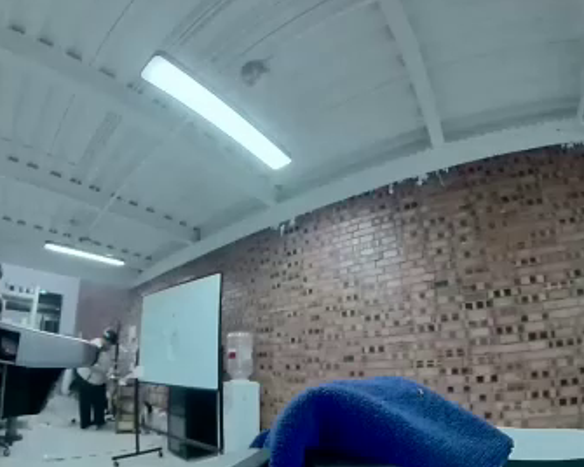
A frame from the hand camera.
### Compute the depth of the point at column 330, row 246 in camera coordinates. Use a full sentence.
The point at column 330, row 246 lies at roughly 269.5 centimeters from the camera.

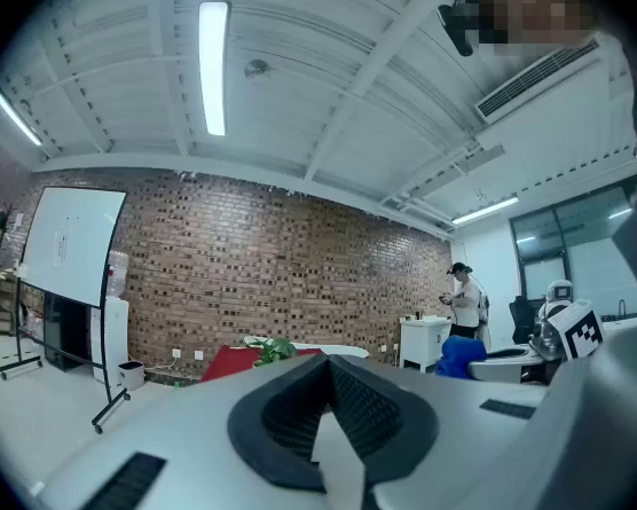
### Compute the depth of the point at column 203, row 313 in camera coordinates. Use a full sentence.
The point at column 203, row 313 lies at roughly 178.2 centimeters from the camera.

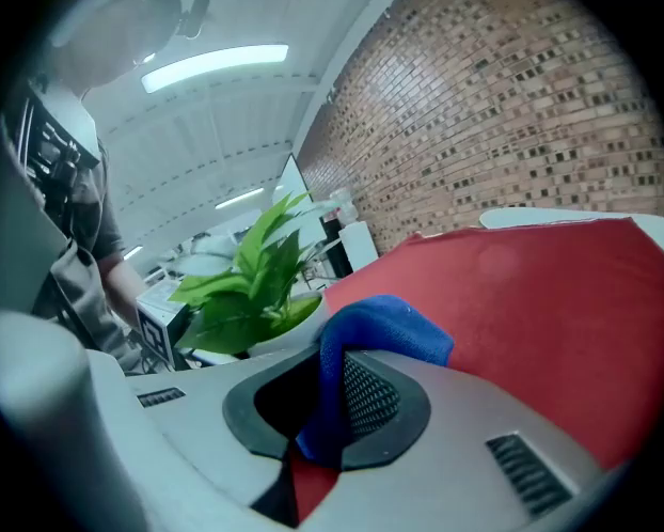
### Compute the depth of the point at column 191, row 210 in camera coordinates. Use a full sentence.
The point at column 191, row 210 lies at roughly 401.7 centimeters from the camera.

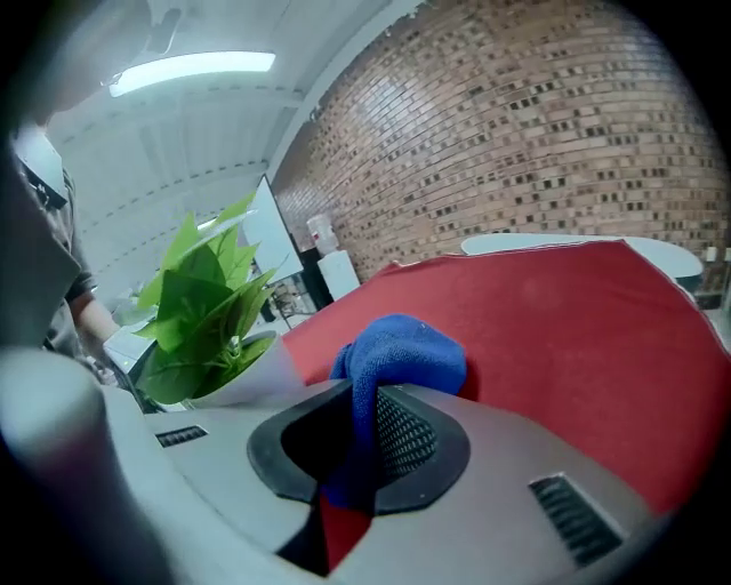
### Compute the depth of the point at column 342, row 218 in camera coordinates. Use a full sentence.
The point at column 342, row 218 lies at roughly 207.9 centimeters from the camera.

